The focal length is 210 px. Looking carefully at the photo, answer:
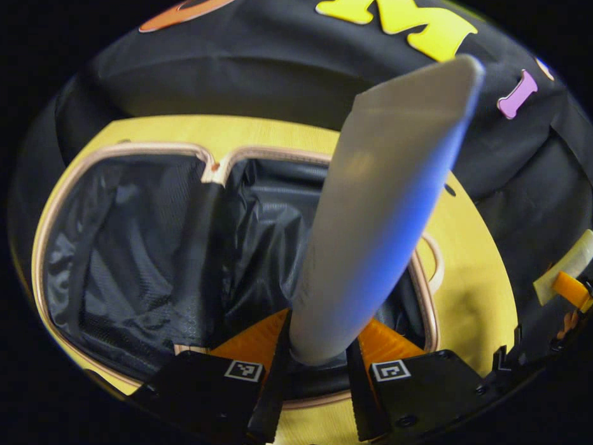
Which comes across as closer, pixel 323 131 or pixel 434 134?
pixel 434 134

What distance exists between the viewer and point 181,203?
0.18m

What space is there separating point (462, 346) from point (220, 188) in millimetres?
456

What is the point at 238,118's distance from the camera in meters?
0.39

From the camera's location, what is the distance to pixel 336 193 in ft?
0.21

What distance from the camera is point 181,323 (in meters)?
0.11

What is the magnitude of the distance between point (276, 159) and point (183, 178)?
12.0 centimetres

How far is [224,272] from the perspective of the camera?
17.2cm

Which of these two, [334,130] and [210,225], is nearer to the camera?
[210,225]

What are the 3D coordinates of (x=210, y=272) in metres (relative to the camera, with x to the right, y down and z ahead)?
(-0.070, 0.044, 0.147)

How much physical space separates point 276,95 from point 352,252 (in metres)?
0.42

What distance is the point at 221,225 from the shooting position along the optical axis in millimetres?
184

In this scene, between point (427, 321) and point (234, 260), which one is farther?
point (234, 260)

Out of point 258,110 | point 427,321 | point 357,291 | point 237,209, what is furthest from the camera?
point 258,110

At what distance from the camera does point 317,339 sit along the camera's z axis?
85 mm

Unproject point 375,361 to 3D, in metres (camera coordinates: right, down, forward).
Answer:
(0.034, 0.074, 0.068)

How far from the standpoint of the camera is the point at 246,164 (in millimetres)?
245

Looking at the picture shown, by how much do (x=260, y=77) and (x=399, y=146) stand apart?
0.41 metres

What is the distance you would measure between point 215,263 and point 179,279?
3.7cm

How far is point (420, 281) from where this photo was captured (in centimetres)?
16.7

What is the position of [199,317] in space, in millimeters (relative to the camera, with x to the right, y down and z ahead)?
(-71, 74, 116)

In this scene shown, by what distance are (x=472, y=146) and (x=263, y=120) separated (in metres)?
0.65

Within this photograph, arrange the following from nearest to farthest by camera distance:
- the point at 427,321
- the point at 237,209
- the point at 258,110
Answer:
the point at 427,321 < the point at 237,209 < the point at 258,110
